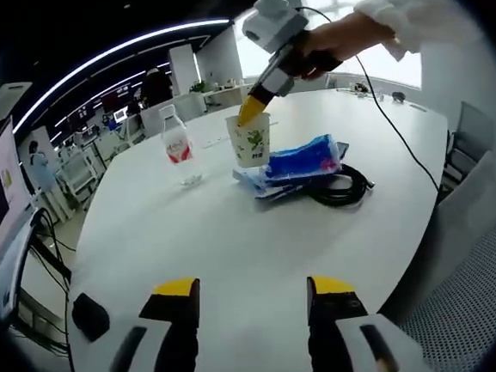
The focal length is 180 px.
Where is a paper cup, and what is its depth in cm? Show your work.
Pixel: (250, 138)
Opposite edges: (231, 143), (269, 138)
Size in the image = √((269 − 231)² + (143 − 138)²) = 38 px
Real size ≈ 5.7 cm
Depth = focal length × real size ÷ size in the image = 180 × 5.7 ÷ 38 = 27.0 cm
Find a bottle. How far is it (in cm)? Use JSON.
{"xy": [175, 141], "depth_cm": 30.5}
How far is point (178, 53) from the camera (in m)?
3.903
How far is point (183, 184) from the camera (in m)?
0.374
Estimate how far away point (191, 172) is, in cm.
35.4
